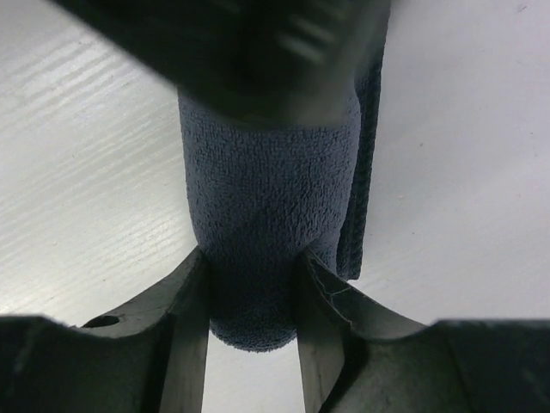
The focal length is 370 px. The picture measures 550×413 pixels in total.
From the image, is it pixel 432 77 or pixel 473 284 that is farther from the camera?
pixel 473 284

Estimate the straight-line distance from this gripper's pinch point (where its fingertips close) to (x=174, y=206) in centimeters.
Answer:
4.2

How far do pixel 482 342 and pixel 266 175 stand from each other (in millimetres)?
81

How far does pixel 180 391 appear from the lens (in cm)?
7.8

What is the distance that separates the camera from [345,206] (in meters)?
0.136

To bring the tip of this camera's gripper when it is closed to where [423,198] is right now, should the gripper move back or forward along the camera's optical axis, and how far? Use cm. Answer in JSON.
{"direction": "forward", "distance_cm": 2.3}

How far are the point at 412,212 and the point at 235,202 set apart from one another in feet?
0.318

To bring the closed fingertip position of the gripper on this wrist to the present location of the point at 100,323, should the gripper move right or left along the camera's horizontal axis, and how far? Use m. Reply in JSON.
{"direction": "left", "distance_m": 0.026}

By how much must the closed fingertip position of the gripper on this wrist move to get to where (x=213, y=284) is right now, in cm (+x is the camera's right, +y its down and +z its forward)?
(-1.2, 1.0, -2.0)

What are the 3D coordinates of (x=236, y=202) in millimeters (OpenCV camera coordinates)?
(-12, -1, 113)

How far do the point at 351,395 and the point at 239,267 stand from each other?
0.067 metres

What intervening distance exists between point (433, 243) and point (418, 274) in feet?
0.057

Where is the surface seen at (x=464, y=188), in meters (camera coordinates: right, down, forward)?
(0.086, -0.008, 0.172)

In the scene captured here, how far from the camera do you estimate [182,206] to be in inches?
6.42

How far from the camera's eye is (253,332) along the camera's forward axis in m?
0.133

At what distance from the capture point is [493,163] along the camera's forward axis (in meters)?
0.169

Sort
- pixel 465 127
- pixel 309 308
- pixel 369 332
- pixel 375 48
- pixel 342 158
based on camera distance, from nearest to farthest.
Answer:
pixel 369 332 < pixel 309 308 < pixel 342 158 < pixel 375 48 < pixel 465 127

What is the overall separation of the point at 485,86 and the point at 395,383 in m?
0.150

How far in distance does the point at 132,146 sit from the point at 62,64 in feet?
0.131

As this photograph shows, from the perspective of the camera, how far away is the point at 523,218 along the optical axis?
0.181m

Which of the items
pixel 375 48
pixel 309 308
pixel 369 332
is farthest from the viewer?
pixel 375 48

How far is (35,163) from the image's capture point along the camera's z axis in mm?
151

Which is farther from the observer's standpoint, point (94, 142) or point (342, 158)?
point (94, 142)

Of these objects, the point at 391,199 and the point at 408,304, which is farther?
the point at 408,304

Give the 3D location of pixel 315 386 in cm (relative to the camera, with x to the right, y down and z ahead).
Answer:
(1.0, 4.2, 8.8)

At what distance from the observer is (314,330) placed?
0.291 ft

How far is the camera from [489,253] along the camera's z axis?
7.29 inches
